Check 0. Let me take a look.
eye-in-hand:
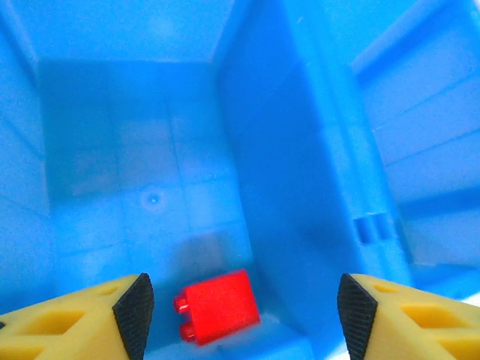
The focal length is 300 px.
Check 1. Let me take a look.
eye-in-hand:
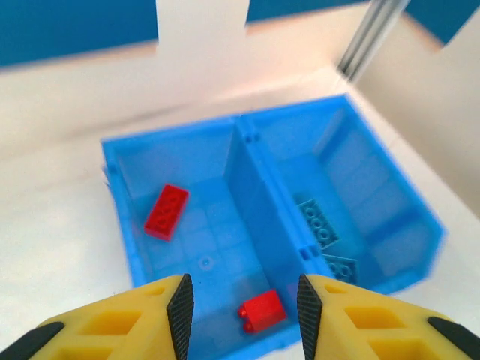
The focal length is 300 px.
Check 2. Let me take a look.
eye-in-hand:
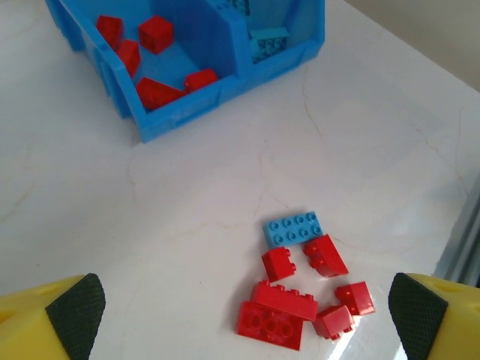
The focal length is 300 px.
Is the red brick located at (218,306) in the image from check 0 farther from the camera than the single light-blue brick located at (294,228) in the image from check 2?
No.
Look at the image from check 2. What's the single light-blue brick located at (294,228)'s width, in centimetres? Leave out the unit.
3.2
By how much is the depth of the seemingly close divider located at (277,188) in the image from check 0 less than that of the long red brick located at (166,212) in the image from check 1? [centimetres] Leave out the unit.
18.8
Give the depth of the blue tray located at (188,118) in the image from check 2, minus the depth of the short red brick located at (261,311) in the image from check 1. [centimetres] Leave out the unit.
6.0
